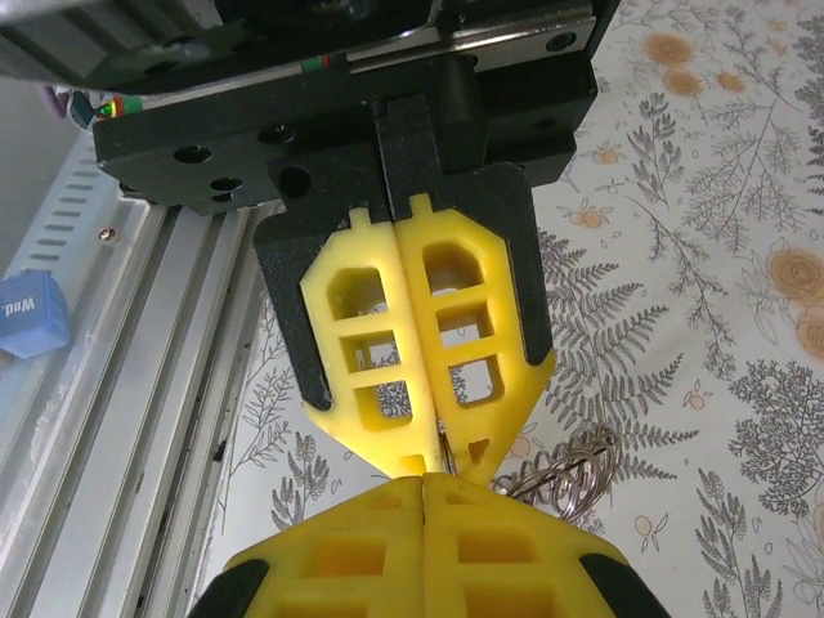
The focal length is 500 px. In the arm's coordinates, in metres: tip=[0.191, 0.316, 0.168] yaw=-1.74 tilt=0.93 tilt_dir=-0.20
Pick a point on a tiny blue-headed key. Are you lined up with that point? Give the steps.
Tiny blue-headed key: pixel (35, 328)
Where the gripper would land if it went straight down: (404, 547)
Error right in the image ≈ -0.186 m
Error up in the image ≈ 0.099 m
Image right, in the arm's axes = (cos(yaw), sin(yaw)) = (cos(-1.74), sin(-1.74)) = (-0.168, -0.986)
Image up, in the arm's axes = (-sin(yaw), cos(yaw)) = (0.986, -0.168)
Move = error right · image right + error up · image up = -0.186 · (-0.168, -0.986) + 0.099 · (0.986, -0.168) = (0.129, 0.167) m
New position = tip + move = (0.191, 0.316) + (0.129, 0.167) = (0.320, 0.483) m
Distance to move = √(0.129² + 0.167²) = 0.211 m
Lined up (within 0.02 m)? 0.211 ≥ 0.02, so no
